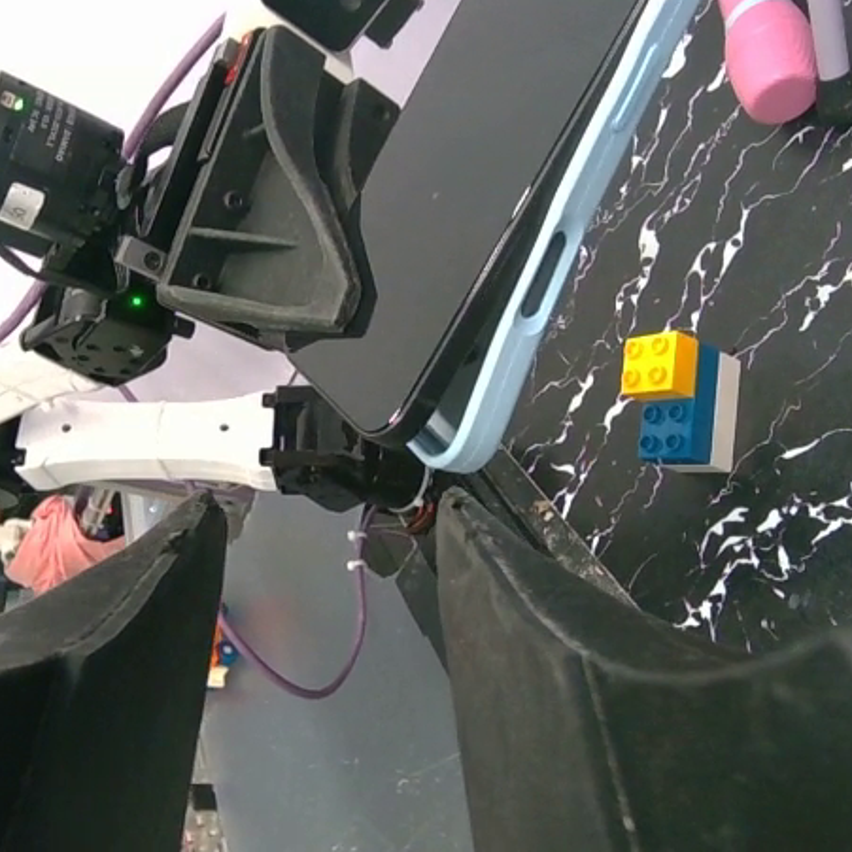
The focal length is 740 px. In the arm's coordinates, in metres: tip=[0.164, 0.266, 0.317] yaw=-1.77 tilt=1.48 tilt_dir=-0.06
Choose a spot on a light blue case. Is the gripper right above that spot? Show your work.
Light blue case: pixel (460, 446)
Spot straight below the gripper: right of the picture
Offset right in the picture ≈ 0.003 m
Offset up in the picture ≈ 0.022 m
Picture right, in the arm's axes = (cos(yaw), sin(yaw)) = (cos(-1.77), sin(-1.77)) = (-0.198, -0.980)
Picture up, in the arm's axes = (-sin(yaw), cos(yaw)) = (0.980, -0.198)
Move = offset right × picture right + offset up × picture up = 0.003 × (-0.198, -0.980) + 0.022 × (0.980, -0.198) = (0.021, -0.007) m
Goal = tip + move = (0.164, 0.266) + (0.021, -0.007) = (0.185, 0.259) m
Length of the move = √(0.021² + (-0.007)²) = 0.022 m
Lined up (within 0.02 m)? 0.022 ≥ 0.02, so no
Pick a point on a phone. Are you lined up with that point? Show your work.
Phone: pixel (501, 106)
Spot straight below the gripper: right of the picture
Offset right in the picture ≈ 0.045 m, after correcting for the viewing angle (in raw pixels, the point is left of the landing spot)
Offset up in the picture ≈ 0.088 m
Picture right, in the arm's axes = (cos(yaw), sin(yaw)) = (cos(-1.77), sin(-1.77)) = (-0.198, -0.980)
Picture up, in the arm's axes = (-sin(yaw), cos(yaw)) = (0.980, -0.198)
Move = offset right × picture right + offset up × picture up = 0.045 × (-0.198, -0.980) + 0.088 × (0.980, -0.198) = (0.077, -0.062) m
Goal = tip + move = (0.164, 0.266) + (0.077, -0.062) = (0.241, 0.204) m
Length of the move = √(0.077² + (-0.062)²) = 0.099 m
Lined up (within 0.02 m)? 0.099 ≥ 0.02, so no
